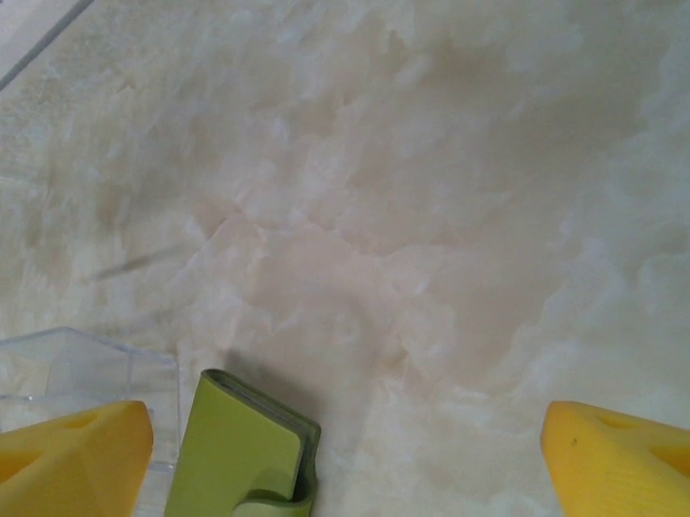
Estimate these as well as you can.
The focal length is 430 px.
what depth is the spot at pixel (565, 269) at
5.9in
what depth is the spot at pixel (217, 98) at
10.7in
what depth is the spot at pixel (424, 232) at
7.2in
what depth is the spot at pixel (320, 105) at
8.8in
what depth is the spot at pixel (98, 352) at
12.3in
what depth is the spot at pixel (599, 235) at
5.7in
